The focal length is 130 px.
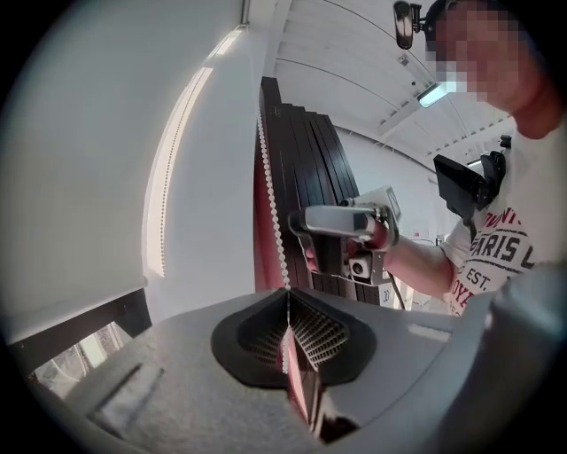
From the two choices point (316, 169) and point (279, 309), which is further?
point (316, 169)

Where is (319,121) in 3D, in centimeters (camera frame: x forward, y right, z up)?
(54.1, 16.9, 49.4)

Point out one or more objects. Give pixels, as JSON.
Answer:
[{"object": "small screen", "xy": [461, 182]}]

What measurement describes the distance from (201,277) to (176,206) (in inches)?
6.22

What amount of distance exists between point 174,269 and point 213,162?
0.802 ft

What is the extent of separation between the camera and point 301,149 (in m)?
0.495

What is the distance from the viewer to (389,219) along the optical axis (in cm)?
15.2

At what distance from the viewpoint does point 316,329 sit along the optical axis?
72 millimetres

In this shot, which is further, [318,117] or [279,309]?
[318,117]

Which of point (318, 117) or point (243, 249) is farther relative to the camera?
point (318, 117)

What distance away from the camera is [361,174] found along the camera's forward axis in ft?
5.508

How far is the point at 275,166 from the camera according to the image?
1.115 feet

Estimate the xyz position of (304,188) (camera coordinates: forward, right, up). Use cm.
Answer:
(47.3, 7.3, 13.0)

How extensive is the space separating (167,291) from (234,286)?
148 millimetres

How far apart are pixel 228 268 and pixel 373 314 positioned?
0.828 feet

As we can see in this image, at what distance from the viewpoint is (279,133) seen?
1.166 ft

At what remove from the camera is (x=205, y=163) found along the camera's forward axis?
26.3cm

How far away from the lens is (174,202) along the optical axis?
0.772 feet
